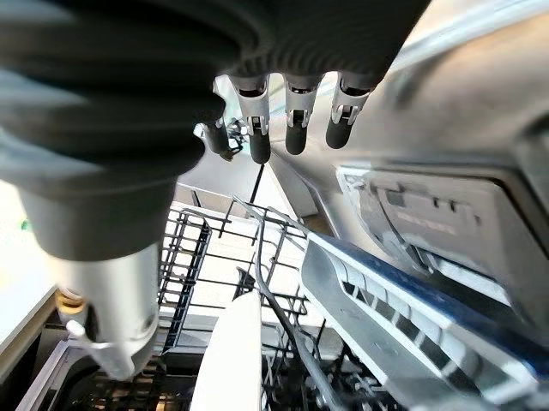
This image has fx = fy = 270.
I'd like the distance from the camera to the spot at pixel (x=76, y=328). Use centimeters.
About 7.1 centimeters from the camera.
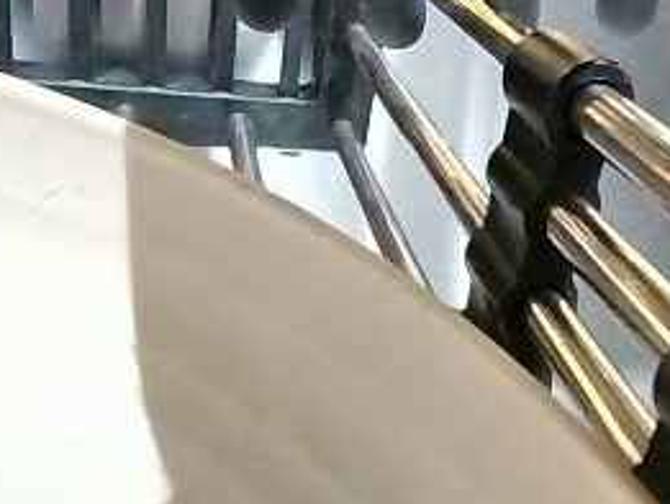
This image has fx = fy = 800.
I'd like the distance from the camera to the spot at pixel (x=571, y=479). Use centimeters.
About 9.3 centimeters from the camera.
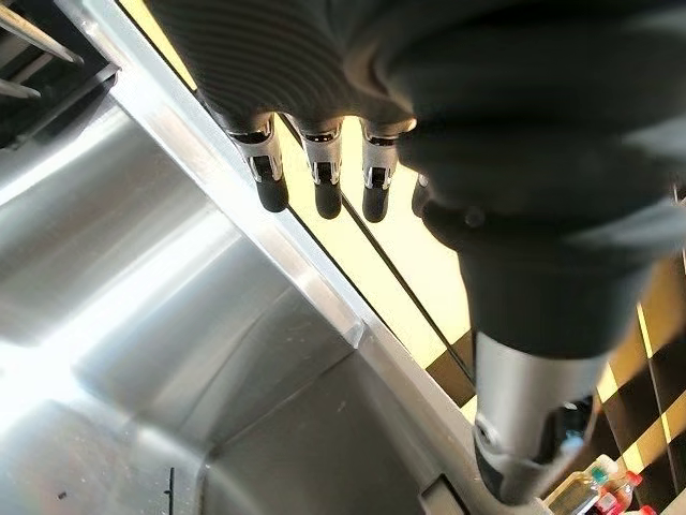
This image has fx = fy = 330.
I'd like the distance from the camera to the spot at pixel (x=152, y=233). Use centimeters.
About 23.7 centimeters from the camera.
